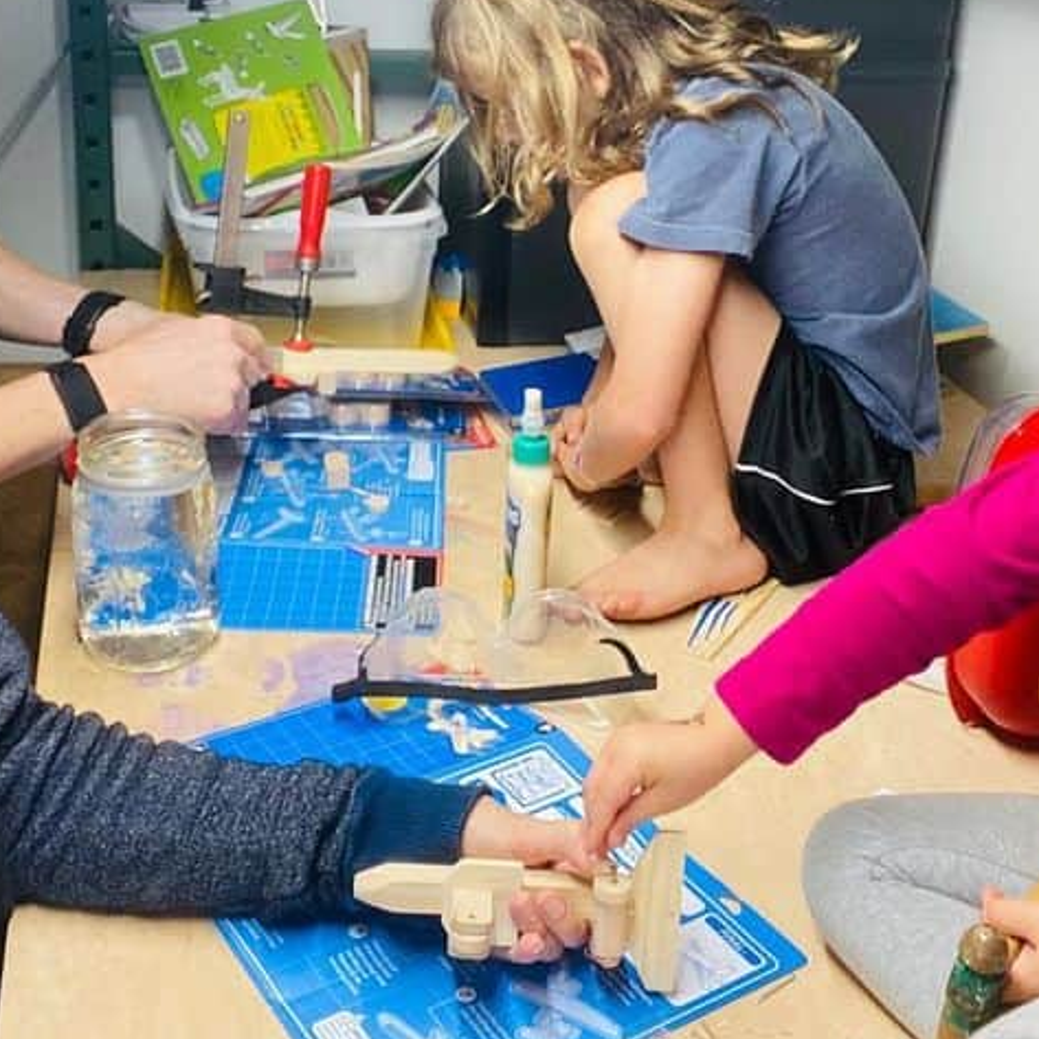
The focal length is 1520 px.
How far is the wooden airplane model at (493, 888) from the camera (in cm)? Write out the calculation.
Edge pixels: (353, 894), (682, 911)
Real size ≈ 16.9 cm
Apparent size = √((682 - 353)² + (911 - 894)²) = 329 px
Distance = focal length · real size / apparent size = 1520 · 16.9 / 329 = 78.1 cm
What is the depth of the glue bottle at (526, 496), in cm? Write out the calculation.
Edge pixels: (537, 389), (517, 633)
Real size ≈ 17.7 cm
Apparent size = √((537 - 517)² + (633 - 389)²) = 245 px
Distance = focal length · real size / apparent size = 1520 · 17.7 / 245 = 109.8 cm
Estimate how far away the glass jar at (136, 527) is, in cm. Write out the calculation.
Edge pixels: (142, 414), (147, 671)
Real size ≈ 18.3 cm
Apparent size = √((147 - 142)² + (671 - 414)²) = 257 px
Distance = focal length · real size / apparent size = 1520 · 18.3 / 257 = 108.2 cm
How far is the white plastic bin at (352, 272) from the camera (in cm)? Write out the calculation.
Edge pixels: (166, 217), (445, 231)
Real size ≈ 29.4 cm
Apparent size = √((445 - 166)² + (231 - 217)²) = 279 px
Distance = focal length · real size / apparent size = 1520 · 29.4 / 279 = 160.2 cm
